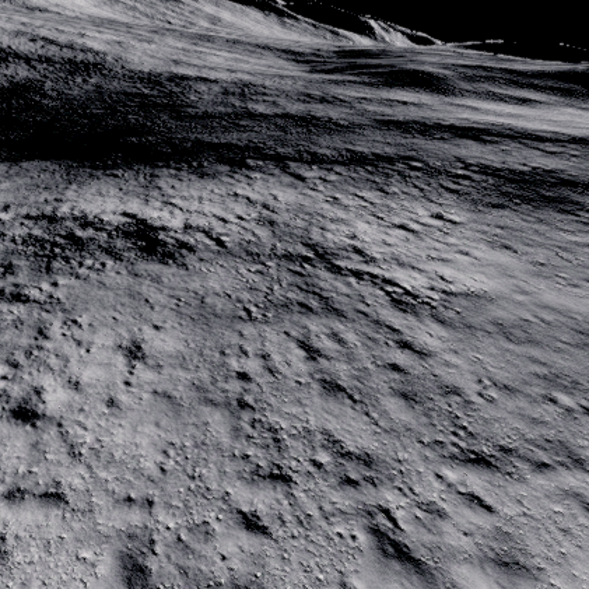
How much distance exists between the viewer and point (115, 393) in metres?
11.2

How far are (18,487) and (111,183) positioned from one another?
86.5 feet

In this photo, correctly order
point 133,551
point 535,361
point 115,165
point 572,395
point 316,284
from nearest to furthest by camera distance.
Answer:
point 133,551 < point 572,395 < point 535,361 < point 316,284 < point 115,165

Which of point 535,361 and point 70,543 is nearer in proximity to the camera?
point 70,543

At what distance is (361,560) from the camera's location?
25.6ft

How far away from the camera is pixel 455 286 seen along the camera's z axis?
56.4 ft

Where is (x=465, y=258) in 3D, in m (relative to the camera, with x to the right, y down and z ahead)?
(7.49, -1.70, 19.69)

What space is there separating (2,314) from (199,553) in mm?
11133

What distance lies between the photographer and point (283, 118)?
4971 centimetres

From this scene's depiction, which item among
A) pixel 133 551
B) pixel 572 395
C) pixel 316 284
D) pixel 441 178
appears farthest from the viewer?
pixel 441 178

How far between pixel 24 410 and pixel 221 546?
5.86 metres

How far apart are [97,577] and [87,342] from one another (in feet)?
23.6

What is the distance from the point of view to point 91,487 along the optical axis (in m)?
8.81

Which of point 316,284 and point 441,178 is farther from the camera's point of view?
point 441,178

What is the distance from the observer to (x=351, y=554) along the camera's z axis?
7.89 m

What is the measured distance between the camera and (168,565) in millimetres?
7592

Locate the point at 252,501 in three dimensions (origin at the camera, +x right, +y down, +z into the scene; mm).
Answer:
(-774, 3711, 8676)

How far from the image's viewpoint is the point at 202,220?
23534 mm

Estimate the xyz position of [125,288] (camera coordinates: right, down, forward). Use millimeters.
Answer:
(-6190, -292, 16374)

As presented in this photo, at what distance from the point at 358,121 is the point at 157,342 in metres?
43.9

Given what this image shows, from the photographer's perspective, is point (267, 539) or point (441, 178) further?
point (441, 178)

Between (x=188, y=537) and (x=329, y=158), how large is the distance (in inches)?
1268

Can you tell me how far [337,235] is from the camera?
21.5m
